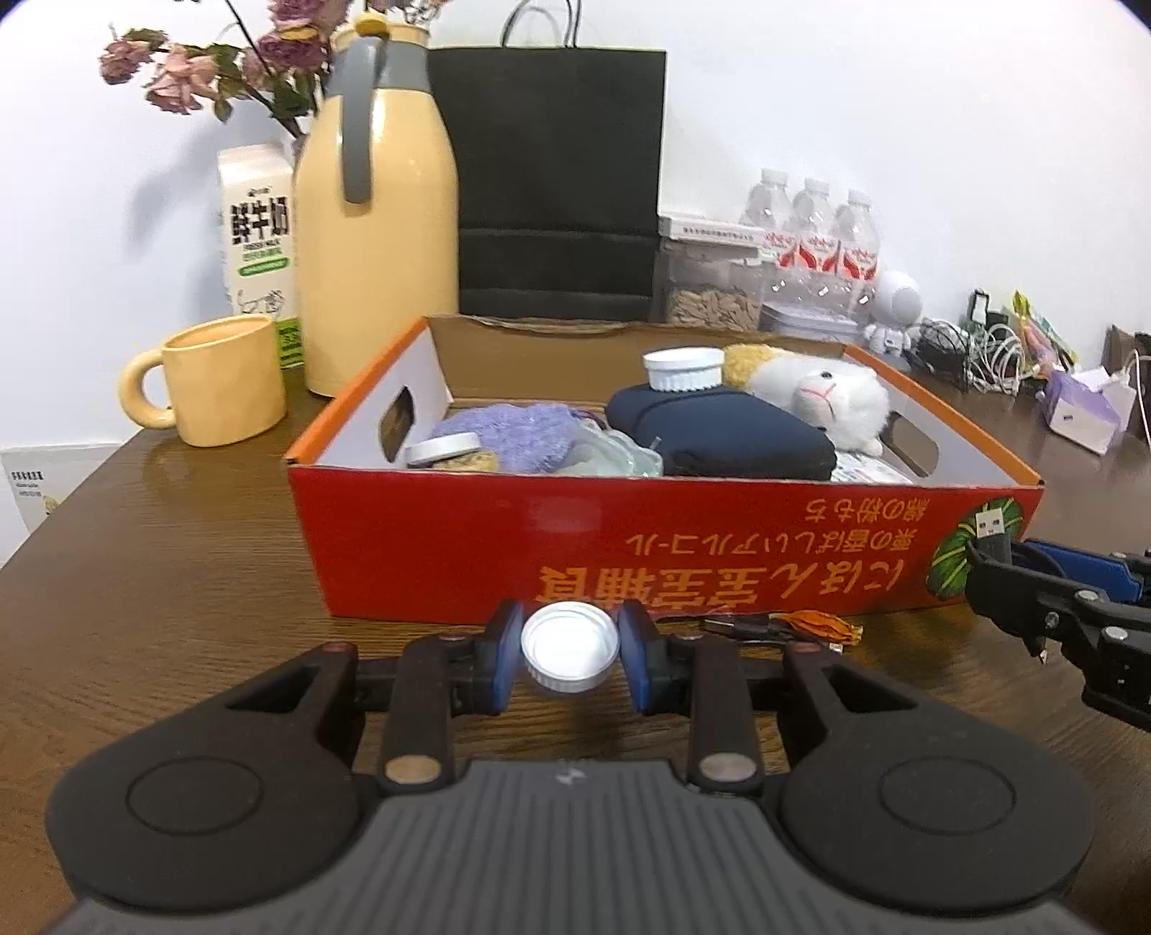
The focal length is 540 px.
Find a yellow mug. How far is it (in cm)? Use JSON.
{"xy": [216, 377], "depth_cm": 30.7}
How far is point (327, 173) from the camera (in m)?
0.316
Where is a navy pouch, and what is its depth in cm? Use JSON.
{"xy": [720, 439], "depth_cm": 19.5}
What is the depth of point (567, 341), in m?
0.374
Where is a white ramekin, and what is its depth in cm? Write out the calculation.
Pixel: (684, 369)
Endpoints: (646, 373), (722, 366)
Size in the image = √((722 - 646)² + (373 - 366)²) = 76 px
True size ≈ 3.9 cm
Distance = focal length · true size / size in the image = 540 · 3.9 / 76 = 27.7 cm
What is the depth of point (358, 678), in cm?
9.2
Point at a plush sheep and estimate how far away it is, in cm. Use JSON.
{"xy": [821, 392], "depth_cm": 23.8}
